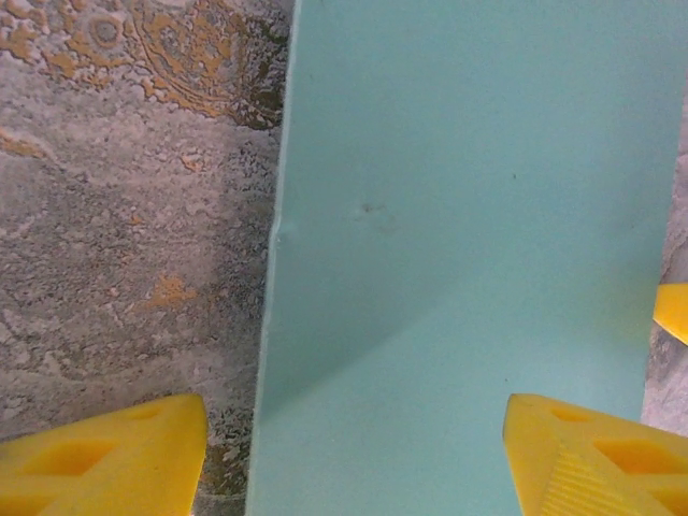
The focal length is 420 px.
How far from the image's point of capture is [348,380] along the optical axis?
0.13 metres

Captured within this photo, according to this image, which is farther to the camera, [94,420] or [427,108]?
[427,108]

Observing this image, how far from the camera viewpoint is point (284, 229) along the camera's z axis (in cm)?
11.0

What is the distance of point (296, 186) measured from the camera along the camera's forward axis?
0.379ft

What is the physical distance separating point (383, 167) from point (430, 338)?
6.4 cm

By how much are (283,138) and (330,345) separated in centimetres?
6.1

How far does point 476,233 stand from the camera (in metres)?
0.16

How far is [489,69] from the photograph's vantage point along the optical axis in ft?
0.50

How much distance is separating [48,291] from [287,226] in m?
0.06

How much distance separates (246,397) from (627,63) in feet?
0.76

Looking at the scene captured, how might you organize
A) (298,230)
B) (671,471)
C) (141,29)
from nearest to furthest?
(671,471) < (141,29) < (298,230)

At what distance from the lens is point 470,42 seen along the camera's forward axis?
0.477ft

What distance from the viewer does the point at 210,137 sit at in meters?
0.09

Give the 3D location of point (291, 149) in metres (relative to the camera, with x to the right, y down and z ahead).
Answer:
(-0.015, -0.029, 0.111)

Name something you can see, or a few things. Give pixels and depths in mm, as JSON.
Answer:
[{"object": "folder", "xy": [463, 248], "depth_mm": 157}]

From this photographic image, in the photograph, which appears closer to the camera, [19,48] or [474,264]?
[19,48]

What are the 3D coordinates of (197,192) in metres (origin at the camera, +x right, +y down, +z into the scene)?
(-0.034, -0.015, 0.093)

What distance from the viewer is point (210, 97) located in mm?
93
